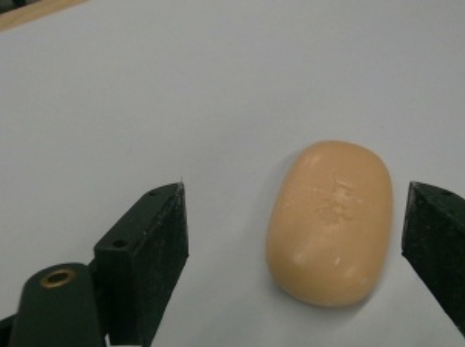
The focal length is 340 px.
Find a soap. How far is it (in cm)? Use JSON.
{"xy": [328, 238], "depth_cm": 15.1}
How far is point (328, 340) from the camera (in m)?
0.15
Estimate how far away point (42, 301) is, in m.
0.06
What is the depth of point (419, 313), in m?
0.15
